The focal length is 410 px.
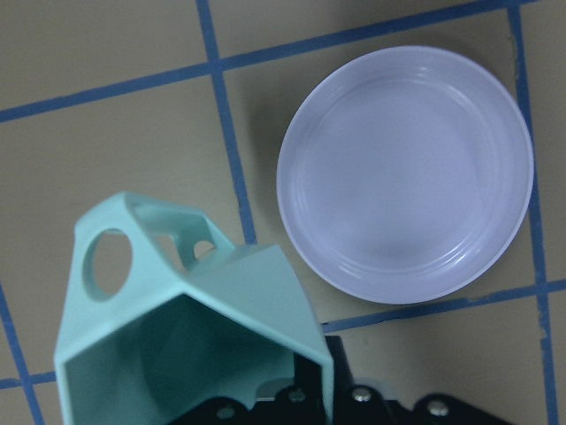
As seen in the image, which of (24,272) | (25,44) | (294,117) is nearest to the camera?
(294,117)

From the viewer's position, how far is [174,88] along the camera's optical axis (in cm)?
33.9

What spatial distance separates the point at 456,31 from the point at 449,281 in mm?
201

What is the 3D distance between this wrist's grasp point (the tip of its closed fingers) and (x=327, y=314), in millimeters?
213

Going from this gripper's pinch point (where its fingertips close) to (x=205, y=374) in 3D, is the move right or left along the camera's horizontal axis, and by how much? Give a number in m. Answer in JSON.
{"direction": "left", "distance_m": 0.050}

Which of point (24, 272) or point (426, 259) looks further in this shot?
point (24, 272)

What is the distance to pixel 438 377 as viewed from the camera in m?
0.376

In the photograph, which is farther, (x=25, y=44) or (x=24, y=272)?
(x=24, y=272)

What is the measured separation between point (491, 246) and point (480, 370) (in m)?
0.123

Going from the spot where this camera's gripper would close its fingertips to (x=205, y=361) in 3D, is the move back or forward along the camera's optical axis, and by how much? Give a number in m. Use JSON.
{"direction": "forward", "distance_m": 0.039}

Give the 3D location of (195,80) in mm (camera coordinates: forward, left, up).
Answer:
(337, 74, 110)

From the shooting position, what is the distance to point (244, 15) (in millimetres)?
328

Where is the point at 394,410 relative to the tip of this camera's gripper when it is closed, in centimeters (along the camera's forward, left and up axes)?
(-4.7, -1.8, 0.3)

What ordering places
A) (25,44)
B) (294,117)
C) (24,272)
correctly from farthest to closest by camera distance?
(24,272) > (25,44) > (294,117)

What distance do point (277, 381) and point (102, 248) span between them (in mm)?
284

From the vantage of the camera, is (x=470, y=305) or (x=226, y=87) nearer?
(x=226, y=87)

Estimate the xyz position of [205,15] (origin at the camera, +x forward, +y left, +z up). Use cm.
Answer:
(32.9, 6.4, 15.9)

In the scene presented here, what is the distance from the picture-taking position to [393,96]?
33.1cm

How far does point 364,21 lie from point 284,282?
255 mm

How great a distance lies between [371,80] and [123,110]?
0.205 metres

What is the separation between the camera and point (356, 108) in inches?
13.10

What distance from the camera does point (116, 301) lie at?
12.3 centimetres

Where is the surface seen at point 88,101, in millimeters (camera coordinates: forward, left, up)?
(342, 164, 94)

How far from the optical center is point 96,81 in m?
0.340

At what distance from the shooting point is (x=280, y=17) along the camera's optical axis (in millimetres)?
327

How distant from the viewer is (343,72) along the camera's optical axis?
308 millimetres

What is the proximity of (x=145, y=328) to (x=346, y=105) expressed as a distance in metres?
0.235
